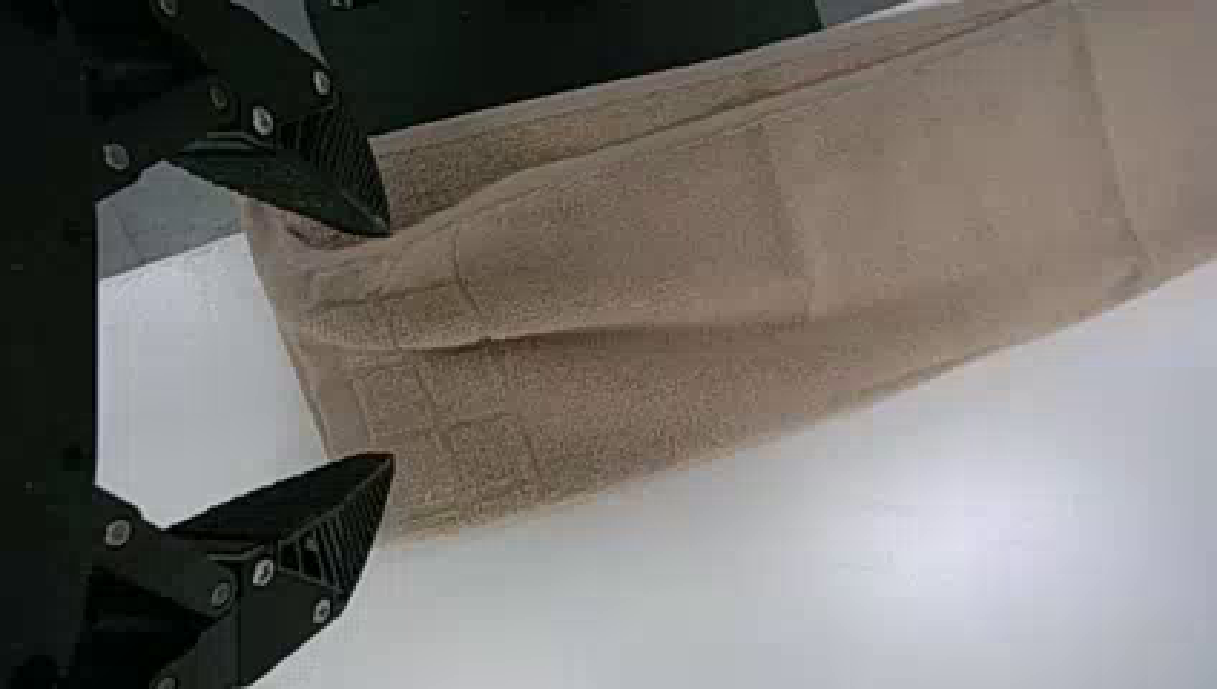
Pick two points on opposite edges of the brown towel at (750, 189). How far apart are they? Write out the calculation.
Real size ≈ 16.5 cm
Edges: (717, 65), (811, 418)
Apparent size = sqrt((811 - 717)^2 + (418 - 65)^2) = 365 px
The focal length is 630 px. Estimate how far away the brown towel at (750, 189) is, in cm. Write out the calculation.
Depth = focal length * real size / apparent size = 630 * 16.5 / 365 = 28.5 cm
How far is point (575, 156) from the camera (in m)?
0.26
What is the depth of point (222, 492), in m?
0.23
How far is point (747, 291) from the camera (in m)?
0.28
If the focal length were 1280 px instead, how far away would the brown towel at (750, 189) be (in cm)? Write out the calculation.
Depth = focal length * real size / apparent size = 1280 * 16.5 / 365 = 57.9 cm
